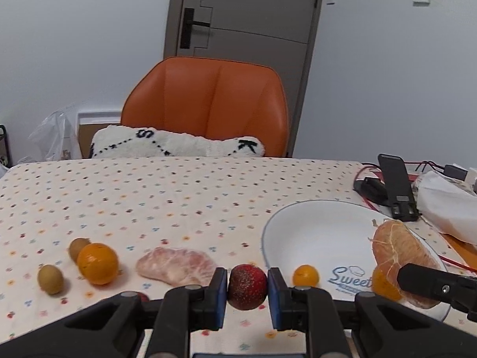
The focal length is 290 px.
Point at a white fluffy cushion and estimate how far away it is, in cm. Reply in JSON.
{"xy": [113, 141], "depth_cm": 70.6}
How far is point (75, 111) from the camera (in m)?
1.417
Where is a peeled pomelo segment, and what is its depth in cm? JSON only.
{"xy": [395, 245], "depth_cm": 19.0}
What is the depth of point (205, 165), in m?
0.492
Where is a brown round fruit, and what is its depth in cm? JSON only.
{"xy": [248, 282], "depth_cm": 14.4}
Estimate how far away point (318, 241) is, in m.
0.330
